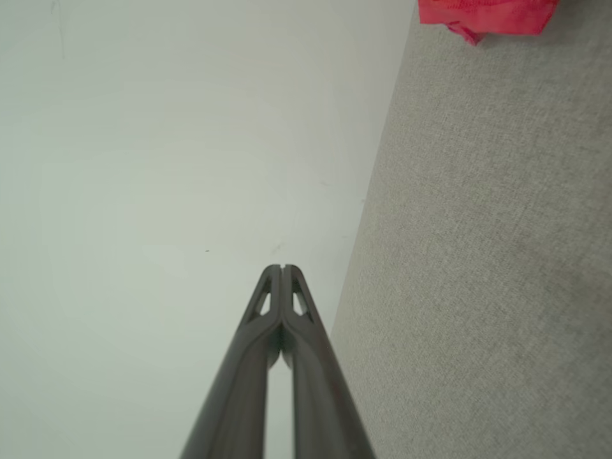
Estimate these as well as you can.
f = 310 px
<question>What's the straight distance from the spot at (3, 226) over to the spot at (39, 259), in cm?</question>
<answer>About 9.2 cm</answer>
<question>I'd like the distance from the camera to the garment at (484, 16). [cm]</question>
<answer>About 16.1 cm</answer>
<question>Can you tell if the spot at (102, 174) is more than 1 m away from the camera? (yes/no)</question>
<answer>No</answer>
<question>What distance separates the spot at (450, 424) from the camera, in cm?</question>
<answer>About 18.9 cm</answer>
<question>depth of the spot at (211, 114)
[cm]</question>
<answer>About 61.0 cm</answer>
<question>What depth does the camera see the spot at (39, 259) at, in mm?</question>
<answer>About 627 mm</answer>
